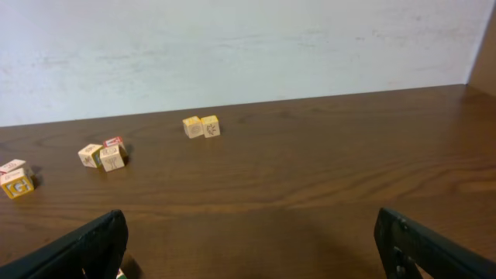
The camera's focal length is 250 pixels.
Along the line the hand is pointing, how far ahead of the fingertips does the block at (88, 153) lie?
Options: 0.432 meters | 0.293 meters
0.293 meters
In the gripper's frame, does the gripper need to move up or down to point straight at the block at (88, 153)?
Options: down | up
down
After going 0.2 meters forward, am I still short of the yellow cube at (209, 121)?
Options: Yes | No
Yes
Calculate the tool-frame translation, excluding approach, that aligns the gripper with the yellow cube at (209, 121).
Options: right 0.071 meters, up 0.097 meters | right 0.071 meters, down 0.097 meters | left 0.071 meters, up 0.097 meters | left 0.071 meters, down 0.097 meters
left 0.071 meters, down 0.097 meters
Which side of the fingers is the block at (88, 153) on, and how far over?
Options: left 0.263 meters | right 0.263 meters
left 0.263 meters
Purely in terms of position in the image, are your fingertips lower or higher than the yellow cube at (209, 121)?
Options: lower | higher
lower
